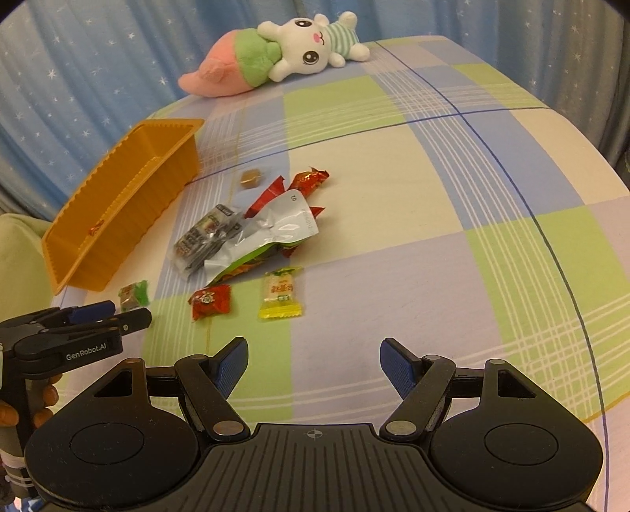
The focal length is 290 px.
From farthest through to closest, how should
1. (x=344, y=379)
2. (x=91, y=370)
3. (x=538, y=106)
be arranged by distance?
(x=538, y=106) → (x=91, y=370) → (x=344, y=379)

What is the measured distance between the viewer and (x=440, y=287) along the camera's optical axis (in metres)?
0.197

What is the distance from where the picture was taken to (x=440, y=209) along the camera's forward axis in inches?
9.09

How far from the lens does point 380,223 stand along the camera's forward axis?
23.9 centimetres

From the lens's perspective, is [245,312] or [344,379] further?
[245,312]

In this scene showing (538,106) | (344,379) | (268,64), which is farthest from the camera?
(268,64)

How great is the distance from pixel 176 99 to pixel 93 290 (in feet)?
2.061

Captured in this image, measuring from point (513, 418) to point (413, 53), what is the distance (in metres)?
0.602

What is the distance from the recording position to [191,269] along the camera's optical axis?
254 mm

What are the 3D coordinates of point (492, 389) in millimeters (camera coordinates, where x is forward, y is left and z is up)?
(66, -50, -32)

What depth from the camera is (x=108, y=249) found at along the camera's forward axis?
0.917ft

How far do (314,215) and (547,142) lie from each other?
11.41 inches

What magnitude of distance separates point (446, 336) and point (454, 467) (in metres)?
0.149

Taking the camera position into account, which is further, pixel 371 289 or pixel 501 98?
pixel 501 98

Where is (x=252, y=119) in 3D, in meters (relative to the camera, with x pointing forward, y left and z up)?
(0.405, 0.095, 0.237)

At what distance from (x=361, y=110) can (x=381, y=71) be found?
0.146m

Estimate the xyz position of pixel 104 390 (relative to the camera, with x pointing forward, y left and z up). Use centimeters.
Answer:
(6.4, 6.0, -3.4)

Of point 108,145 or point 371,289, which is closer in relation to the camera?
point 371,289

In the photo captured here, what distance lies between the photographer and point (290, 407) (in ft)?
0.594

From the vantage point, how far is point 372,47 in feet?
1.583

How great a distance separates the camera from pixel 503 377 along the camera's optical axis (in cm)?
7.4

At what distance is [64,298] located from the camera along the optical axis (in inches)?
12.67

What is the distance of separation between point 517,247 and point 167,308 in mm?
310
